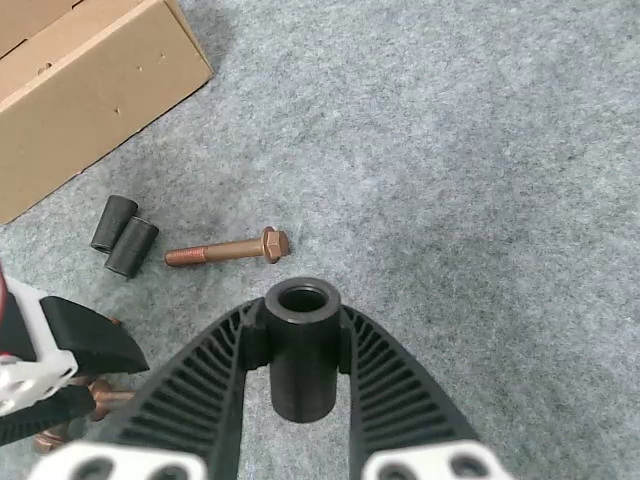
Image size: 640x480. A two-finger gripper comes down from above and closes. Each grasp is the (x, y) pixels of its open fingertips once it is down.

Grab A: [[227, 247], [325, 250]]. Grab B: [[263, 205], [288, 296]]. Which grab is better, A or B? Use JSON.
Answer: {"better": "B", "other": "finger_hits_object"}

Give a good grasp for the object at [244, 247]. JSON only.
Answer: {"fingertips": [[225, 278], [227, 229]]}

